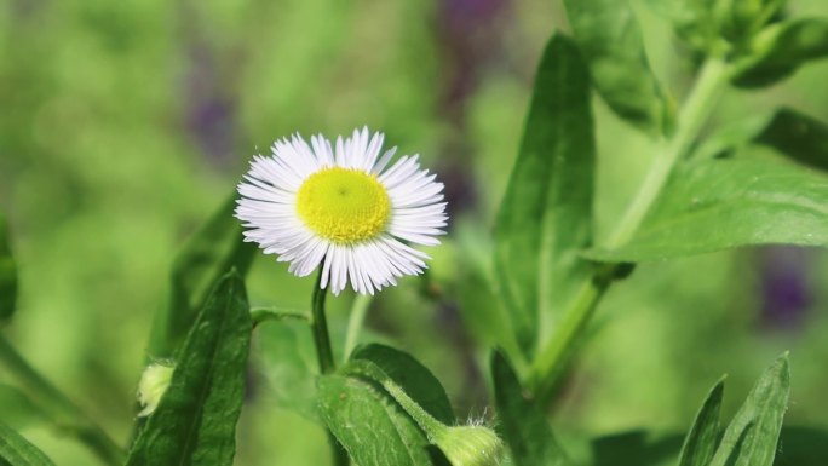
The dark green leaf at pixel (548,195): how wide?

around 0.009 meters

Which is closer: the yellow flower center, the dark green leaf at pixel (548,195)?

the yellow flower center

